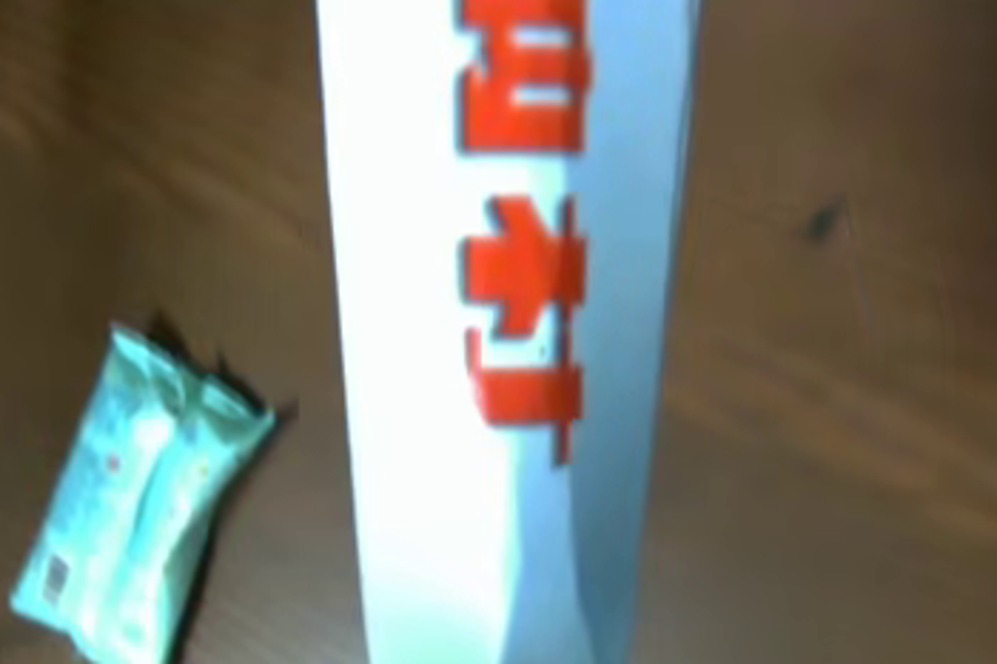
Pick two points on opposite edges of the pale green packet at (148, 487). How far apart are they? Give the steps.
Actual span ~ 12.8 cm
Edges: (83, 653), (195, 372)
Span in the image = sqrt((195 - 83)**2 + (653 - 372)**2) = 302 px
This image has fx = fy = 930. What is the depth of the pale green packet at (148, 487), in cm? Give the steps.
Distance from the camera = focal length * actual span / span in the image = 930 * 12.8 / 302 = 39.4 cm
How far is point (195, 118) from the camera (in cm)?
40.9
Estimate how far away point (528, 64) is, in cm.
4.9
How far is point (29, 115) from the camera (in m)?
0.432
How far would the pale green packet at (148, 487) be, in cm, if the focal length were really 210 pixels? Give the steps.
Distance from the camera = focal length * actual span / span in the image = 210 * 12.8 / 302 = 8.9 cm
